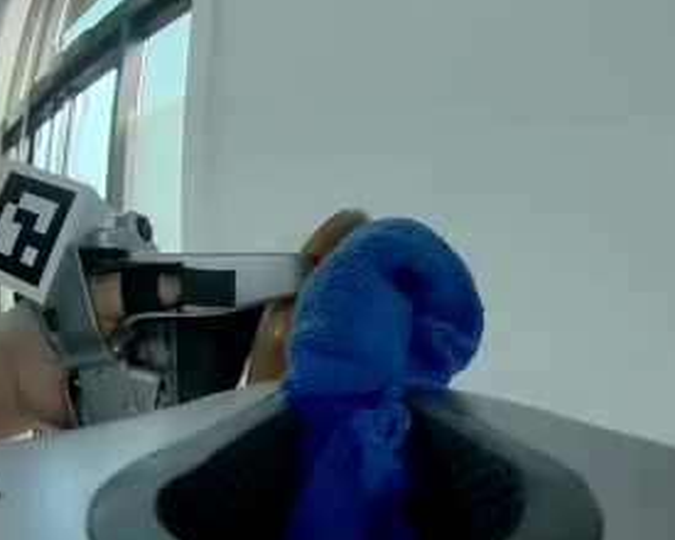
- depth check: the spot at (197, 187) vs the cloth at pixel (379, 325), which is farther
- The spot at (197, 187)
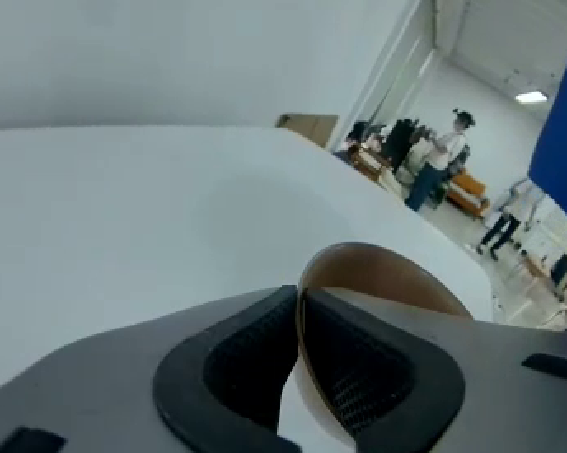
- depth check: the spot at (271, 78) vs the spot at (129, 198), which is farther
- The spot at (271, 78)
